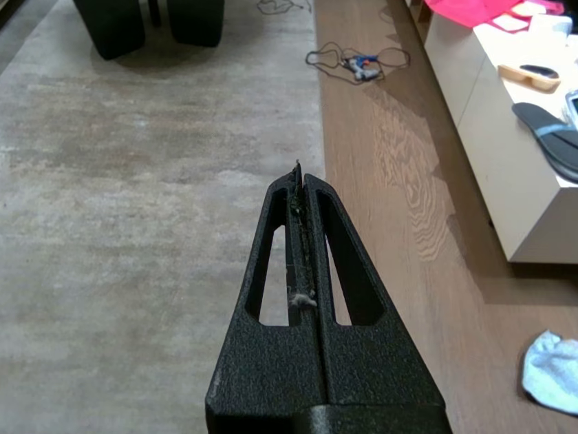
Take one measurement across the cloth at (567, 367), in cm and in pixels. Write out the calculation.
Physical span ~ 18.4 cm
Endpoints: (554, 410), (577, 340)
Apparent span = sqrt((577 - 554)**2 + (410 - 340)**2) = 74 px
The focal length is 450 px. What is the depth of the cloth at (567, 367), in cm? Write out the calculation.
Distance = focal length * physical span / apparent span = 450 * 18.4 / 74 = 111.9 cm
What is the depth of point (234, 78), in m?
1.95
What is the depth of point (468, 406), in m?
1.06
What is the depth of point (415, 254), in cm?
135.0
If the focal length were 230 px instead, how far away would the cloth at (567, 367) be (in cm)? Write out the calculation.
Distance = focal length * physical span / apparent span = 230 * 18.4 / 74 = 57.2 cm
